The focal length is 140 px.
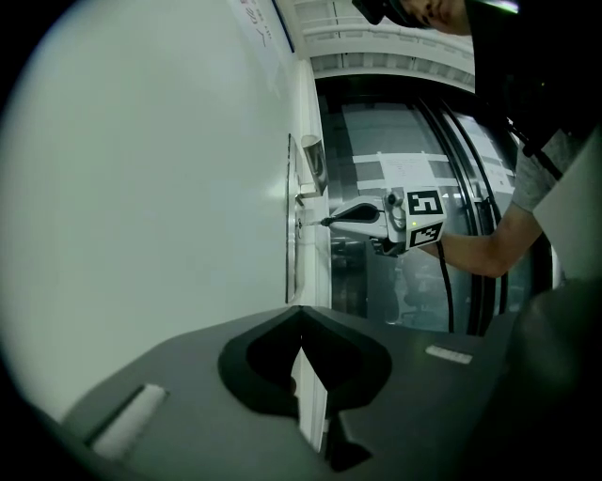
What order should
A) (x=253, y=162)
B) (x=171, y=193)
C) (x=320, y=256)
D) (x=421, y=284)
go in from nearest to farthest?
(x=171, y=193) < (x=253, y=162) < (x=320, y=256) < (x=421, y=284)

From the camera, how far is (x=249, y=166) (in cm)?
13.8

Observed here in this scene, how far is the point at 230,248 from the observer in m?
0.111

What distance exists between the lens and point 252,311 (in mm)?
132

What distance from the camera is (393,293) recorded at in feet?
1.964

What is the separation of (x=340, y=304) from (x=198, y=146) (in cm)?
63.0

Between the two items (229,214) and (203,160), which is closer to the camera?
(203,160)

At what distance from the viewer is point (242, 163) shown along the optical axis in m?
0.126

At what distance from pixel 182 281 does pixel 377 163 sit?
932 millimetres

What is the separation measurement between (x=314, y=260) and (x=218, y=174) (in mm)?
249

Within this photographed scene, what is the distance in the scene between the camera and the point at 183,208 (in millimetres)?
70

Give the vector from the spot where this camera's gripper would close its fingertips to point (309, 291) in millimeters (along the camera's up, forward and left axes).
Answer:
(-59, 185, -14)

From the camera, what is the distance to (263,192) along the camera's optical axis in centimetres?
16.8

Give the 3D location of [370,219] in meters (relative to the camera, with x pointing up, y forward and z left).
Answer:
(0.041, 0.265, -0.141)

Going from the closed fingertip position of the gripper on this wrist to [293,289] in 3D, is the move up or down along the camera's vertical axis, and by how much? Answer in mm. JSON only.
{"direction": "down", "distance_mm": 30}

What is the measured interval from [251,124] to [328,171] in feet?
1.891

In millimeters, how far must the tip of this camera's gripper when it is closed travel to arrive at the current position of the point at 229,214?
100

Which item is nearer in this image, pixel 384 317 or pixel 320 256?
pixel 320 256

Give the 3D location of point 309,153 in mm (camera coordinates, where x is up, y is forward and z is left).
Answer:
(108, 160, -13)

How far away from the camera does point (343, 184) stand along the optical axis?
729 mm

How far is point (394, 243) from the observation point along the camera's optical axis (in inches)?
8.86

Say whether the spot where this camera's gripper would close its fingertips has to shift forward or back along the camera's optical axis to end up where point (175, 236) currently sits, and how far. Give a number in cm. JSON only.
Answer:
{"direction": "back", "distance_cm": 4.5}

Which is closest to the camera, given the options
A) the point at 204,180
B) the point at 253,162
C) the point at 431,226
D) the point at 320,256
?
the point at 204,180

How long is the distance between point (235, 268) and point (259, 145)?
0.148 metres

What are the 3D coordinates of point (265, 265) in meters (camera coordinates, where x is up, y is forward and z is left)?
(-0.031, 0.167, 0.041)

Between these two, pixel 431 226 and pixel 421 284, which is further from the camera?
pixel 421 284

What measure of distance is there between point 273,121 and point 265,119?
30 mm
